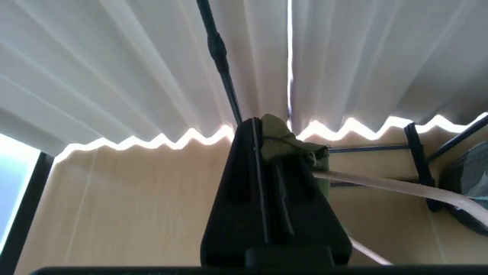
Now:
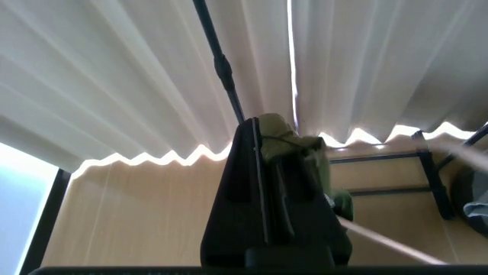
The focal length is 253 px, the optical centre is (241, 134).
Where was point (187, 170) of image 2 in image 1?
[177, 154]
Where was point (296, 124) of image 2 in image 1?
[289, 111]
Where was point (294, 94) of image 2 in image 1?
[290, 79]
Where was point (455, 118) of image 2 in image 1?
[448, 112]
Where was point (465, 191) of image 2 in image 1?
[454, 184]
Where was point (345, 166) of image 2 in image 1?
[336, 156]
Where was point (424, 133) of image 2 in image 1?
[416, 125]
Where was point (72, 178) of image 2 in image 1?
[56, 162]
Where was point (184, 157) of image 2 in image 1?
[174, 141]
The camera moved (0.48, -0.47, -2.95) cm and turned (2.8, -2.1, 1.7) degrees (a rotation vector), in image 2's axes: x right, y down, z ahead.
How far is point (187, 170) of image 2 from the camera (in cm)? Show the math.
In image 1: (177, 154)
Lens distortion: small
Without the rotation = (177, 154) rotated by (-2.8, 2.1, -1.7) degrees = (187, 168)
Disparity in y = 168 − 170 = -2 px, too small to triangulate
Depth ≈ 137.1 cm
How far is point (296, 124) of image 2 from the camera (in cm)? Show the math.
In image 1: (289, 111)
Lens distortion: small
Without the rotation = (289, 111) rotated by (-2.8, 2.1, -1.7) degrees = (298, 122)
Disparity in x = 298 − 296 = 2 px, too small to triangulate
Depth ≈ 106.3 cm
